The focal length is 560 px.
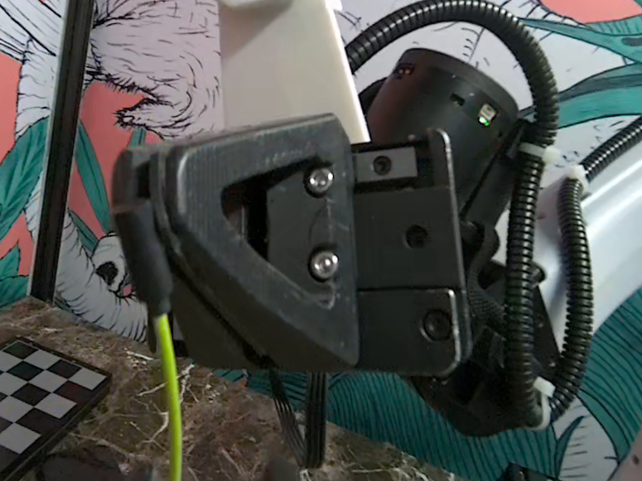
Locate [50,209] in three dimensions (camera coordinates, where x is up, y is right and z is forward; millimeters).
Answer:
(48, -457, 870)

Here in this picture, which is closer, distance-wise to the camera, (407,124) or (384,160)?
(384,160)

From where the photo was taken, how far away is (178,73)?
2.614ft

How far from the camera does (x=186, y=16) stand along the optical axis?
0.773 m

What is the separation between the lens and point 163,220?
98 mm

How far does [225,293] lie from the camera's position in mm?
116

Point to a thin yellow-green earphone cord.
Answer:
(175, 411)

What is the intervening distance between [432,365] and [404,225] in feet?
0.120

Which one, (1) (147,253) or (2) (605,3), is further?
(2) (605,3)

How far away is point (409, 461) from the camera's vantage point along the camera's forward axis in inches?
28.81

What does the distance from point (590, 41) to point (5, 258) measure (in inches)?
32.96

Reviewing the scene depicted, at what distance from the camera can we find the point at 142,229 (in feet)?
0.315

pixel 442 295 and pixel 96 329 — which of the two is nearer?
pixel 442 295

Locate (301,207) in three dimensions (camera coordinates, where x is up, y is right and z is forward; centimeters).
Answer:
(0.9, -0.7, 15.2)

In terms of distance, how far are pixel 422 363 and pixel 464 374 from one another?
0.112m

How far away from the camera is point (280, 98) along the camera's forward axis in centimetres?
19.0

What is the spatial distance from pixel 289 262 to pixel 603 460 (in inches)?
29.41

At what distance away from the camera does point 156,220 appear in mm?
98
